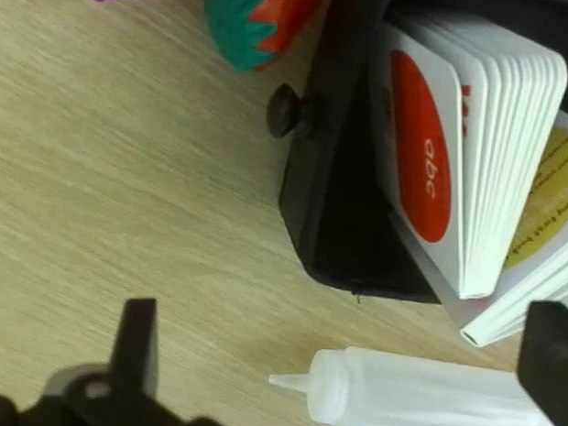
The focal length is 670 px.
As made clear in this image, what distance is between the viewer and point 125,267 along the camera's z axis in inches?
14.61

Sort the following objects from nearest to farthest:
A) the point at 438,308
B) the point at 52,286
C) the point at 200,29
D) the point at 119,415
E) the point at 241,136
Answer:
the point at 119,415 < the point at 200,29 < the point at 241,136 < the point at 52,286 < the point at 438,308

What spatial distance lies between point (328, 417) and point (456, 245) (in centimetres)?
17.0

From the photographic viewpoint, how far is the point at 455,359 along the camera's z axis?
1.415 feet

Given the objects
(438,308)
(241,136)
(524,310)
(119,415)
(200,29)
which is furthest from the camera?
(438,308)

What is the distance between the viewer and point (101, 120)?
0.329 meters

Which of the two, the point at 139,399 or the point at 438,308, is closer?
the point at 139,399

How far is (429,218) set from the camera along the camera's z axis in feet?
0.926

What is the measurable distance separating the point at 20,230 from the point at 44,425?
0.869 ft

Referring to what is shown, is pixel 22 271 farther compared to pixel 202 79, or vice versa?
pixel 22 271

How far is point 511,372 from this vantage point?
441 mm

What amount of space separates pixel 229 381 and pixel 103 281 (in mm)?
107

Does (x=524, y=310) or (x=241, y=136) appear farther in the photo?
(x=241, y=136)

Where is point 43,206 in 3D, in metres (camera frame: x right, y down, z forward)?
(-0.128, -0.004, 0.346)

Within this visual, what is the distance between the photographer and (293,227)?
0.324 m

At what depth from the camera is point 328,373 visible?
394mm

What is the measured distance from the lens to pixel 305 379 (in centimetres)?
41.2

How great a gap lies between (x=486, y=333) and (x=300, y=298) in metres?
0.139

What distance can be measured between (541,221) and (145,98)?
187 mm

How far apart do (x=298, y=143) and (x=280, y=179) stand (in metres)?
0.032

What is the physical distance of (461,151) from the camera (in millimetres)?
244

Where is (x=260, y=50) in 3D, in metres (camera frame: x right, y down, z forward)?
(-0.010, -0.067, 0.283)

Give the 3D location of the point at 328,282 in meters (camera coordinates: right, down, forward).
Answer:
(0.020, 0.032, 0.313)
